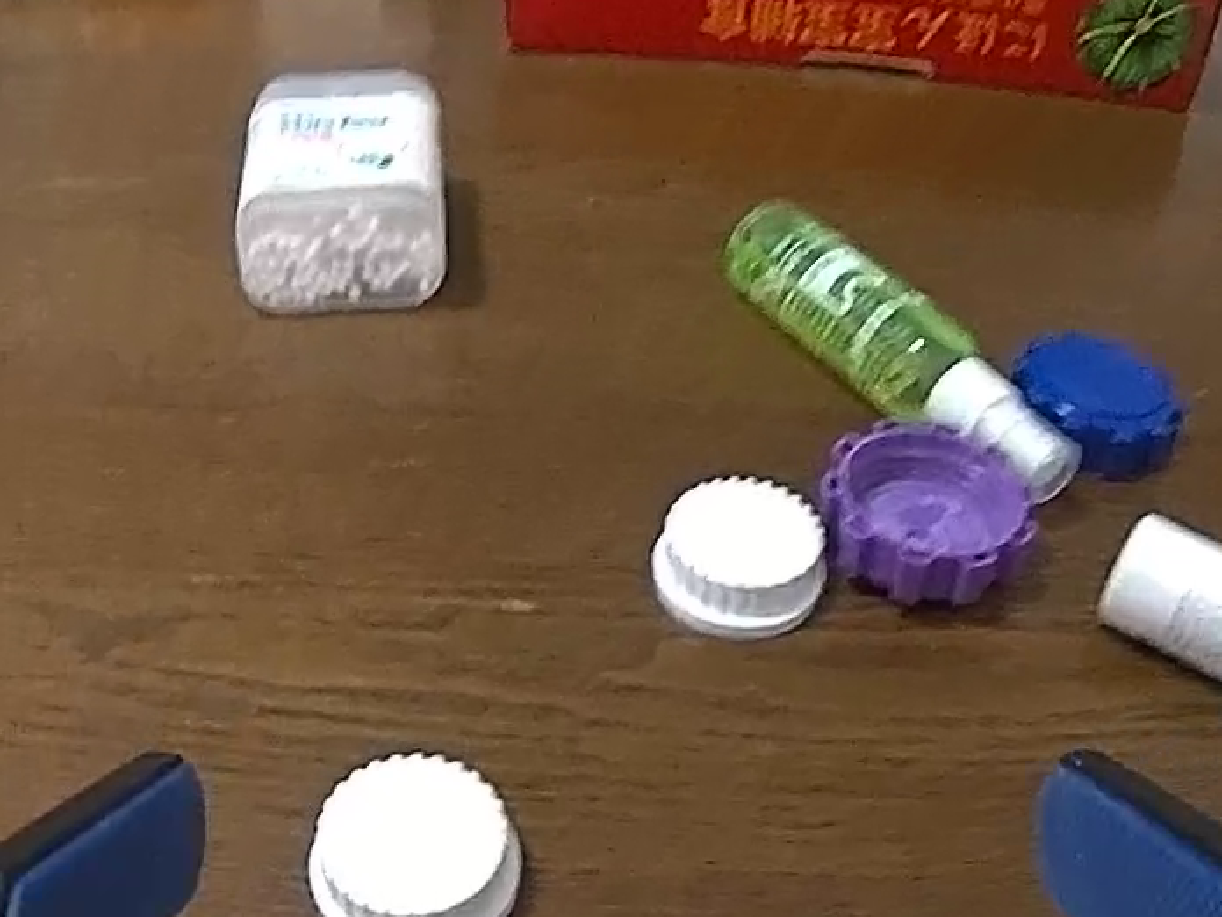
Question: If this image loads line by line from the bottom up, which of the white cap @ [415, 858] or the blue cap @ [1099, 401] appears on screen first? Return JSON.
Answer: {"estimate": "the white cap"}

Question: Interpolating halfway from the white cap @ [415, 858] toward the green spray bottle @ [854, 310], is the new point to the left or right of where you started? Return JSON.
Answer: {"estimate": "right"}

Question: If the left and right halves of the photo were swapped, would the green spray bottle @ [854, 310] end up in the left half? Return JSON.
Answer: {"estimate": "yes"}

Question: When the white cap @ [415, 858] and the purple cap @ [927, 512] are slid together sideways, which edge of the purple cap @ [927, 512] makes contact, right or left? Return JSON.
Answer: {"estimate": "left"}

